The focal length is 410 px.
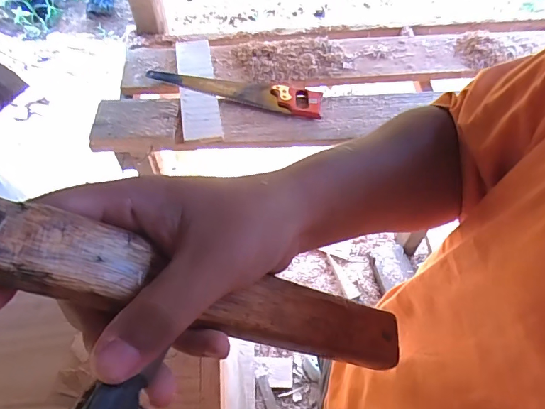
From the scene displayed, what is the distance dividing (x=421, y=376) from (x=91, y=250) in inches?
9.26

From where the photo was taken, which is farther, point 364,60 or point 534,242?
point 364,60

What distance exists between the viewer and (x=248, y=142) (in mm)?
1010

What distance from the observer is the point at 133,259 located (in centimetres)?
17.9

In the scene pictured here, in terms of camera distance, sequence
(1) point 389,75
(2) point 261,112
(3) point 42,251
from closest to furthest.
(3) point 42,251
(2) point 261,112
(1) point 389,75

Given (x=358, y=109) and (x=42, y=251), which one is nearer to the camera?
(x=42, y=251)

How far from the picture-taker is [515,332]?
0.205 m

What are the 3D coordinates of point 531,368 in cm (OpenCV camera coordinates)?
(12.2, 7.7, 19.3)

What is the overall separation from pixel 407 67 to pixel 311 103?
306 millimetres

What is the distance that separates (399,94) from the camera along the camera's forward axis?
110.1cm

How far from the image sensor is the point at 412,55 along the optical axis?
3.780ft

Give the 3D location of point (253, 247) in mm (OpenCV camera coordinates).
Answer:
(-9, 20, 191)

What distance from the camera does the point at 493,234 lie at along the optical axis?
0.242m

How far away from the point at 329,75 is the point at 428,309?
927 millimetres

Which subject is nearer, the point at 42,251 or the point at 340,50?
the point at 42,251

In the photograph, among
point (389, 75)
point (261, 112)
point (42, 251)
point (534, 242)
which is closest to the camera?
point (42, 251)

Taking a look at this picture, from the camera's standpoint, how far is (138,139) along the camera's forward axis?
98.7cm

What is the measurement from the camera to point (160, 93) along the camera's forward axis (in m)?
1.132

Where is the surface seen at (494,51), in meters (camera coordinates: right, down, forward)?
(0.606, -0.418, 1.117)

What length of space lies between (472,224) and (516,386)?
0.108m

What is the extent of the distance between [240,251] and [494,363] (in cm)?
15.2

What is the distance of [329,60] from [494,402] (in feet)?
3.457

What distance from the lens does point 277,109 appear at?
3.367 ft
